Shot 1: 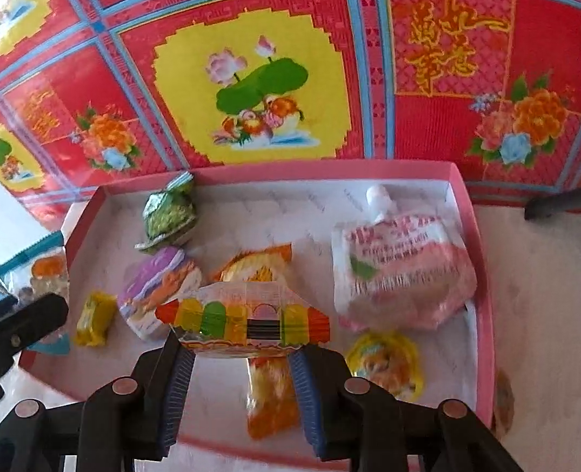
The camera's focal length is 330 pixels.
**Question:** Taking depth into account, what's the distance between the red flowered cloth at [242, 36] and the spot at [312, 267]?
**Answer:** 14.0cm

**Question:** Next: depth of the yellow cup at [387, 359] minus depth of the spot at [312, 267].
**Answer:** -5.8cm

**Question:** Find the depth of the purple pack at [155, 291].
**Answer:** 19.4cm

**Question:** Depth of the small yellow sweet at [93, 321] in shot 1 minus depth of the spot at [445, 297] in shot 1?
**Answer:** 4.5cm

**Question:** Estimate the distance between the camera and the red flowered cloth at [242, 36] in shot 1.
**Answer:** 14.9cm

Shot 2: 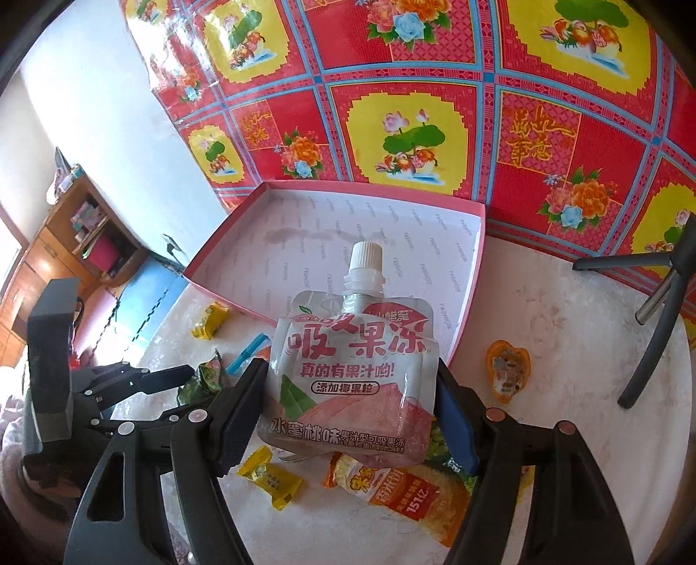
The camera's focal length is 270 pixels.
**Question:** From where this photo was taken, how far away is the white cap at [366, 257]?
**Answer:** 12.5cm

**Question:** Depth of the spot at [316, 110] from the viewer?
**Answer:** 21.9cm

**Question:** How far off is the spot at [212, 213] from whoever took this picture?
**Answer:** 50.9cm

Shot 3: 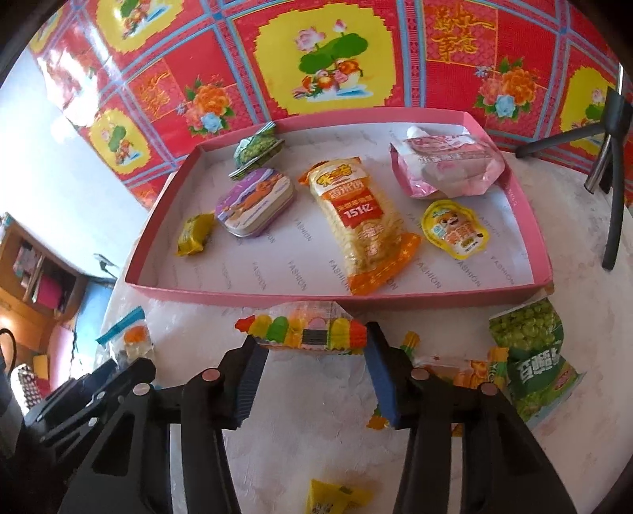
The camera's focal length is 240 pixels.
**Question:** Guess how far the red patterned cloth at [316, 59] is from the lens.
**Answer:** 14.7cm

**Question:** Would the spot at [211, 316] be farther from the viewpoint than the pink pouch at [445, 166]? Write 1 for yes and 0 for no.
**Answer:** 1

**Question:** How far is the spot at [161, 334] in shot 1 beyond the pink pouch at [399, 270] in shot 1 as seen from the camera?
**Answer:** 3.5cm

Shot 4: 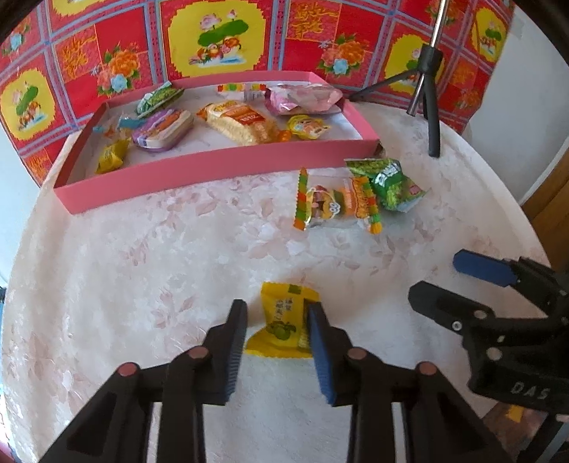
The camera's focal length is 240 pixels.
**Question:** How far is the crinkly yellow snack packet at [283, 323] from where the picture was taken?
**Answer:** 11.3cm

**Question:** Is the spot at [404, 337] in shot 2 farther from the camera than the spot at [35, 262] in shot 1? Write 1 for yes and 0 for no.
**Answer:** 0

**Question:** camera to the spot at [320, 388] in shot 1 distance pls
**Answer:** 7.9cm

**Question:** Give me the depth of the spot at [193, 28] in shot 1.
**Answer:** 14.6cm

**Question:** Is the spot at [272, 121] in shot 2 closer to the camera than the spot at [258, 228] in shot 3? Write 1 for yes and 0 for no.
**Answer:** 0

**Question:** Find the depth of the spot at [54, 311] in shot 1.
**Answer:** 13.0cm

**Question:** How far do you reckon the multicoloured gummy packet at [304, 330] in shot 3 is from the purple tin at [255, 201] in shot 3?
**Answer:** 11.1cm

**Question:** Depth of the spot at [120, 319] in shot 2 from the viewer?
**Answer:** 117.5cm

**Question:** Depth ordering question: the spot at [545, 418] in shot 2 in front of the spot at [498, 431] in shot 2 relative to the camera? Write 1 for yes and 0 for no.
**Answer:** 0

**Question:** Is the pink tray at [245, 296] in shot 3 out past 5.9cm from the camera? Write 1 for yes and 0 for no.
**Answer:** 1

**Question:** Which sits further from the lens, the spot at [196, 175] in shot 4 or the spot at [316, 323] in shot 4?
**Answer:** The spot at [196, 175] in shot 4

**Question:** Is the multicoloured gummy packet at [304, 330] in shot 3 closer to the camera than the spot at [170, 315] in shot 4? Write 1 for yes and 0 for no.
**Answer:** 1

